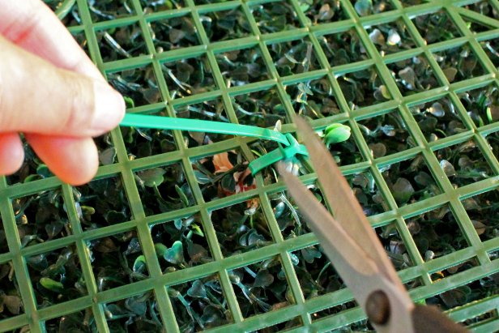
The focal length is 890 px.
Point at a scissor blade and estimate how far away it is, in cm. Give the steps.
Pixel: (345, 202)
Endpoints: (295, 118), (408, 301)
Apparent span = √((408 − 295)² + (301 − 118)²) = 215 px
Actual span ≈ 6.8 cm
Depth = focal length × actual span / apparent span = 890 × 6.8 / 215 = 28.1 cm
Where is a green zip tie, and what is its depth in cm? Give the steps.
Pixel: (223, 130)
Endpoints: (125, 115), (306, 152)
Apparent span = √((306 − 125)² + (152 − 115)²) = 185 px
Actual span ≈ 6.9 cm
Depth = focal length × actual span / apparent span = 890 × 6.9 / 185 = 33.2 cm
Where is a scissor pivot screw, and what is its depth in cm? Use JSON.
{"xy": [377, 307], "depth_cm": 25.8}
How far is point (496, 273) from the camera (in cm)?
32.9
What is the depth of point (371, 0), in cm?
39.2
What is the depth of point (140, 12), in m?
0.373
